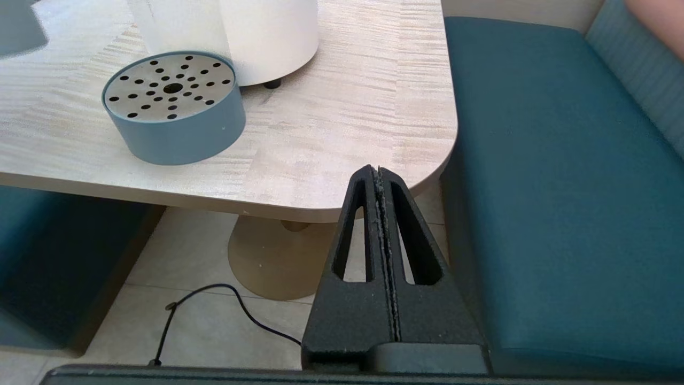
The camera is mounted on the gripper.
closest to cam between the spot at pixel (592, 29) and the spot at pixel (472, 124)?
Answer:
Closer: the spot at pixel (472, 124)
closest to cam between the spot at pixel (262, 329) and the spot at pixel (475, 137)?
Answer:
Closer: the spot at pixel (475, 137)
closest to cam between the spot at pixel (597, 233) and the spot at pixel (46, 171)?
Answer:
Closer: the spot at pixel (46, 171)
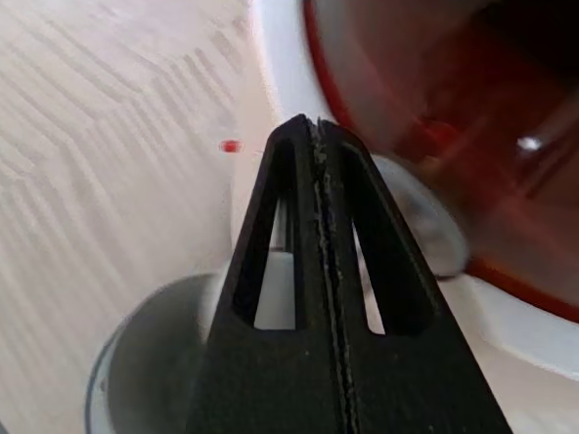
closest to cam between the spot at pixel (93, 129) and the spot at pixel (396, 96)?
Answer:
Closer: the spot at pixel (396, 96)
closest to cam between the spot at pixel (92, 291) and the spot at pixel (312, 67)?
Answer:
Closer: the spot at pixel (312, 67)
closest to cam between the spot at pixel (186, 337) and the spot at pixel (403, 79)?
Answer:
Closer: the spot at pixel (403, 79)
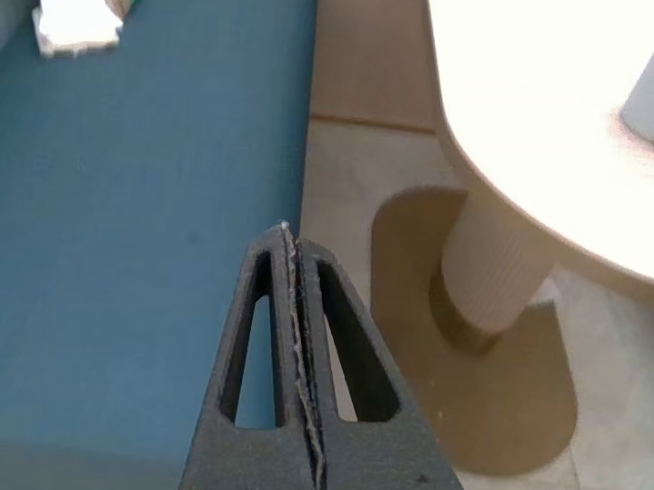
closest to cam between the spot at pixel (243, 35) and the spot at pixel (587, 236)?
Answer:
Closer: the spot at pixel (587, 236)
closest to cam between the spot at pixel (563, 217) and the spot at pixel (188, 133)?
Answer:
Closer: the spot at pixel (563, 217)
closest to cam between the spot at pixel (403, 82) and the spot at pixel (635, 227)?
Answer:
Closer: the spot at pixel (635, 227)
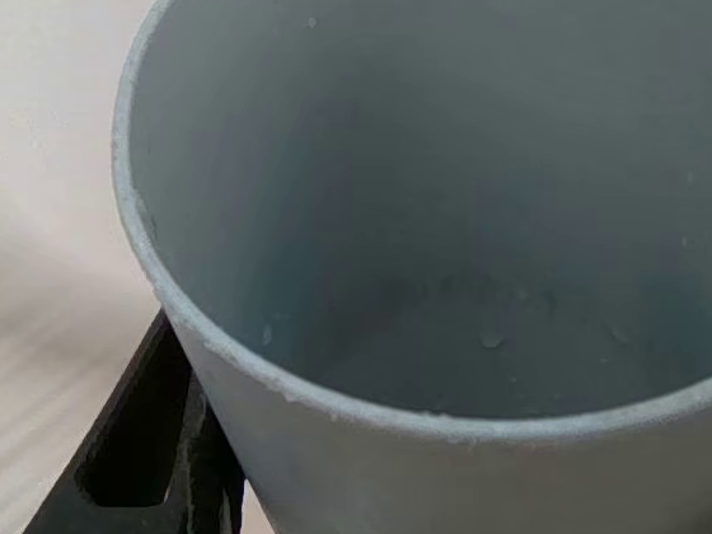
closest to cam between the spot at pixel (75, 247) and the spot at pixel (575, 196)?
Answer:
Closer: the spot at pixel (575, 196)
closest to cam between the spot at pixel (83, 354) and the spot at pixel (364, 309)?
Answer:
Closer: the spot at pixel (364, 309)
closest to cam between the spot at pixel (366, 216) and the spot at pixel (20, 347)?
Answer:
Closer: the spot at pixel (366, 216)
